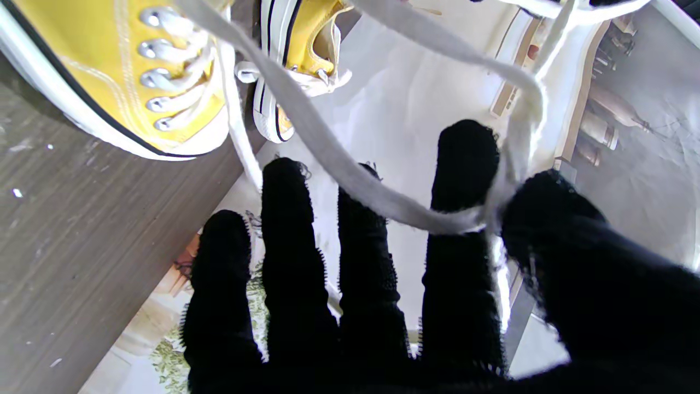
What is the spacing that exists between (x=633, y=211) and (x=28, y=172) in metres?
1.03

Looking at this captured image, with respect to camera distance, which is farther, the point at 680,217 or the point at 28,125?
the point at 680,217

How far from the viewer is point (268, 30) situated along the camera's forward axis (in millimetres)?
254

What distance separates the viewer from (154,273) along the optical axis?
0.41 meters

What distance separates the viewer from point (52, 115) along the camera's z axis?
147 mm

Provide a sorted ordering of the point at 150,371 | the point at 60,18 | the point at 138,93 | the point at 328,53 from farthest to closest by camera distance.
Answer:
the point at 150,371, the point at 328,53, the point at 138,93, the point at 60,18

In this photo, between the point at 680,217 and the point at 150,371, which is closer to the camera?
the point at 150,371

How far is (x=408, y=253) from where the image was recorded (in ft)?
1.83

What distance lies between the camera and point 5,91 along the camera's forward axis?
0.12 meters

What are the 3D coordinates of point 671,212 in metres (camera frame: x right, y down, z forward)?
(0.814, 0.026, 0.733)

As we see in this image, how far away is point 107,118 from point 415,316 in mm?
532

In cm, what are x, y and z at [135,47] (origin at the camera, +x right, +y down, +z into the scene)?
(-8.1, -5.9, 11.3)

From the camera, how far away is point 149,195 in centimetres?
28.0

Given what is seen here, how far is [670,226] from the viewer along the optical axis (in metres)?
0.73

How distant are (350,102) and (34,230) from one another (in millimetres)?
478

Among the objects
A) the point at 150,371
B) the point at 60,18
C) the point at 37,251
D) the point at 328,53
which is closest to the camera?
the point at 60,18

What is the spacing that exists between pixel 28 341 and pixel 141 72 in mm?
261

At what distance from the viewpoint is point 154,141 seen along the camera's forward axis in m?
0.16

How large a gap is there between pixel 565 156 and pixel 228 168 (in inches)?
28.55

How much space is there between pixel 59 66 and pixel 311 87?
0.743 feet

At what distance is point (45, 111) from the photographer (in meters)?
0.14

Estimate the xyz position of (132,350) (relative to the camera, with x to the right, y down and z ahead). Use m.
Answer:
(-0.311, 0.214, 0.427)

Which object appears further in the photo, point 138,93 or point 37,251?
point 37,251
